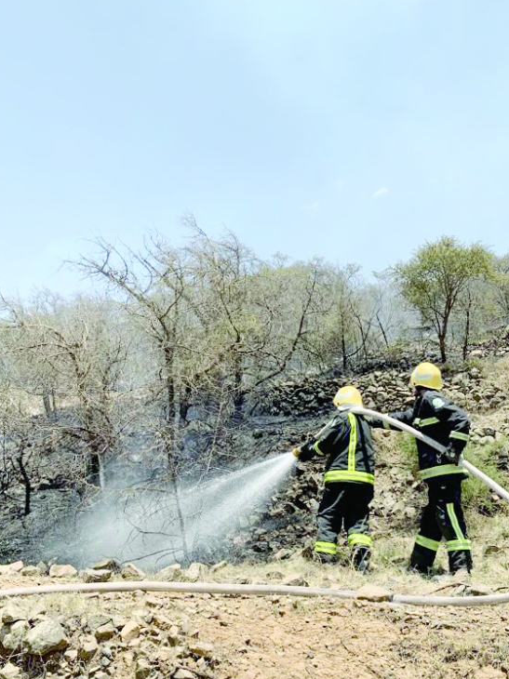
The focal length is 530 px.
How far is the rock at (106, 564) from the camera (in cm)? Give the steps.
Edge pixels: (93, 564), (120, 567)
Real span ≈ 22.8 cm
Span in pixels = √((120 - 93)² + (567 - 564)²) = 27 px
Distance = focal length × real span / span in pixels = 530 × 22.8 / 27 = 447.6 cm
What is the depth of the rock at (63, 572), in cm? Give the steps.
Edge pixels: (48, 571), (77, 571)
Real span ≈ 23.9 cm
Span in pixels = 77 - 48 = 29 px
Distance = focal length × real span / span in pixels = 530 × 23.9 / 29 = 436.8 cm
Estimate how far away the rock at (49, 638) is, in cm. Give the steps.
Edge pixels: (24, 640), (68, 640)
Real span ≈ 21.7 cm
Span in pixels = 68 - 24 = 44 px
Distance = focal length × real span / span in pixels = 530 × 21.7 / 44 = 261.4 cm
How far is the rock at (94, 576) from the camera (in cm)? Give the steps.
Edge pixels: (80, 575), (112, 575)
Real span ≈ 22.5 cm
Span in pixels = 112 - 80 = 32 px
Distance = focal length × real span / span in pixels = 530 × 22.5 / 32 = 372.7 cm
